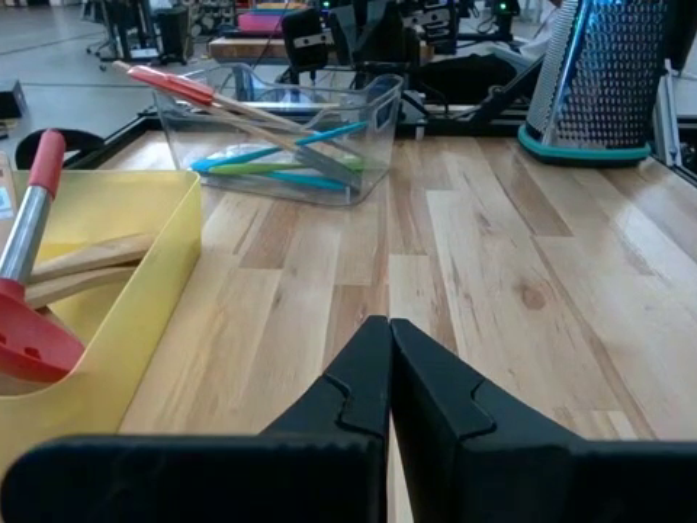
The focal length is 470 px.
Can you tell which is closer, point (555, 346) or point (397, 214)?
point (555, 346)

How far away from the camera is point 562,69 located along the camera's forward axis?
57.0cm

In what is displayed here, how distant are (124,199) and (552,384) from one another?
1.195 ft

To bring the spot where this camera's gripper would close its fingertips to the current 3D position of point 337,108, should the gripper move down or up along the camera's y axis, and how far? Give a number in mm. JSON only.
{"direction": "up", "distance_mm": 175}

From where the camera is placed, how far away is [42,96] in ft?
12.748

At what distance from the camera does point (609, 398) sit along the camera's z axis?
0.905 feet

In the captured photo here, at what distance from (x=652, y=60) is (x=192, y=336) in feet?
1.957

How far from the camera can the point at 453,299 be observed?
36.0cm

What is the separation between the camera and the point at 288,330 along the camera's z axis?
0.330m

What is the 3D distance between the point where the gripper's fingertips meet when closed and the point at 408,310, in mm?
243

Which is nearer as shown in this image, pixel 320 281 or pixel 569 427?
pixel 569 427

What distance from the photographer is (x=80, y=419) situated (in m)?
0.219

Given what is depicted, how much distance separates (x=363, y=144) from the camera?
0.494 metres

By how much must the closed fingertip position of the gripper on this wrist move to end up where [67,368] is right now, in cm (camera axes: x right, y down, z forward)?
(-15.0, 3.3, 12.2)

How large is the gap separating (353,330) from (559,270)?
18.8 cm

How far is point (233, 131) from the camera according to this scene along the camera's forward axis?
20.50 inches

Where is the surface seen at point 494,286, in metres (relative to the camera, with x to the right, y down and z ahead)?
(0.115, 0.020, 0.373)

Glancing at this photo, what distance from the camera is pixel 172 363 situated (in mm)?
302

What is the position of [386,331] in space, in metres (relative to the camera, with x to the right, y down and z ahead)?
(0.008, 0.015, 0.098)

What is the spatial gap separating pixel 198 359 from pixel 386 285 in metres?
0.153

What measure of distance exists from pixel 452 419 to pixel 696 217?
535 mm

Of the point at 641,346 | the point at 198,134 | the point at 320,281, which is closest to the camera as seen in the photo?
the point at 641,346

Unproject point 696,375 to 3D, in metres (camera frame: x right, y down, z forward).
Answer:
(0.217, 0.071, 0.291)

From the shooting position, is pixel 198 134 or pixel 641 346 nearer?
pixel 641 346

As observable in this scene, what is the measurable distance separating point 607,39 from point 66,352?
619 millimetres

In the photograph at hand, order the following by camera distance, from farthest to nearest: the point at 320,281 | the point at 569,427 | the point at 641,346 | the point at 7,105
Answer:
1. the point at 7,105
2. the point at 320,281
3. the point at 641,346
4. the point at 569,427

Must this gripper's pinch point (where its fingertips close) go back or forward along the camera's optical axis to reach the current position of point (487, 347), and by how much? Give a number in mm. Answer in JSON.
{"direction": "forward", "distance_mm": 204}
